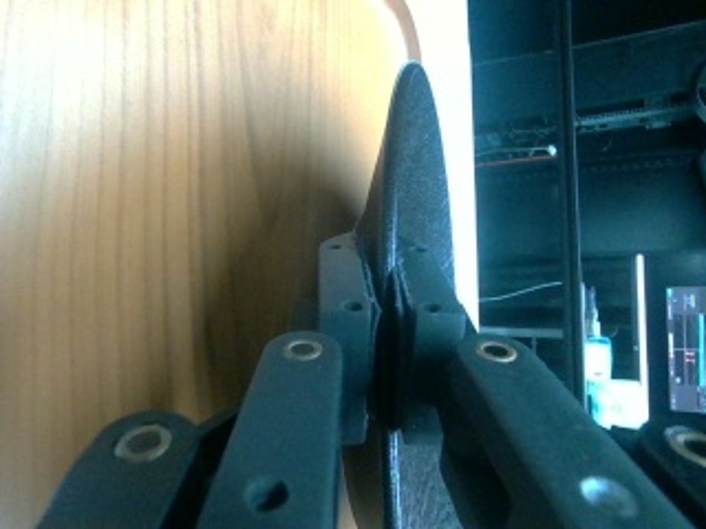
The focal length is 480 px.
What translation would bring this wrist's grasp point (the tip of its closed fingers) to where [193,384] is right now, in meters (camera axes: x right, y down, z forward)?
(-0.052, 0.030, 0.029)

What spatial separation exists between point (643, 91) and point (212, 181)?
160.4cm

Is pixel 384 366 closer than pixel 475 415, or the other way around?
pixel 475 415

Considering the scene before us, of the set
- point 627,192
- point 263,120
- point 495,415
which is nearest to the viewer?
point 495,415

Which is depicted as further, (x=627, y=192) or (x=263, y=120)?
(x=627, y=192)

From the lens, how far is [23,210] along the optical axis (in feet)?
0.33

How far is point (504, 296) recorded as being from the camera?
1.71 m

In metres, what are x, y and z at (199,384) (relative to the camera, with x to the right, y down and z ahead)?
(-0.047, 0.037, 0.144)

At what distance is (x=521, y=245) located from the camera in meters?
1.71

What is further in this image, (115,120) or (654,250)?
(654,250)

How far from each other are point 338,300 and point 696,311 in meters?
1.73

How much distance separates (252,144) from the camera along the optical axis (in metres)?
0.17

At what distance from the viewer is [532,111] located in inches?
56.11

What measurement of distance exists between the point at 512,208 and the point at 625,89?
1.667 feet

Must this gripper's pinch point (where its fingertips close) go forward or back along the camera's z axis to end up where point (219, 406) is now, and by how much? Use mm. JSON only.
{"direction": "forward", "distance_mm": 38}

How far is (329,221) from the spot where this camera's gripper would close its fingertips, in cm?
11.1

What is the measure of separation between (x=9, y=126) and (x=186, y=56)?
6.1 centimetres

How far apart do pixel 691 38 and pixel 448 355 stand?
1.67 metres

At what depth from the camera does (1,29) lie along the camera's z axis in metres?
0.10

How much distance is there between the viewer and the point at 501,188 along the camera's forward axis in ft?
5.93

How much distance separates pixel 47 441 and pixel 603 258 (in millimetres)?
1840

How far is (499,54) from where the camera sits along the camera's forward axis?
4.548ft

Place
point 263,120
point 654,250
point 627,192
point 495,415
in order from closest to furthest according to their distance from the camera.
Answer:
point 495,415, point 263,120, point 654,250, point 627,192

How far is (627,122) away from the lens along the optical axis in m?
1.66

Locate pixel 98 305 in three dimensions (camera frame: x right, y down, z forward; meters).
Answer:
(-0.063, 0.010, 0.115)

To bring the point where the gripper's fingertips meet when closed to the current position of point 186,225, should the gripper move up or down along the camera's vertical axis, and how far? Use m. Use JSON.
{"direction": "up", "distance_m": 0.018}

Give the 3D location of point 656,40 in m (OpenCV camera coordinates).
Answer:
(0.842, -0.623, 1.362)
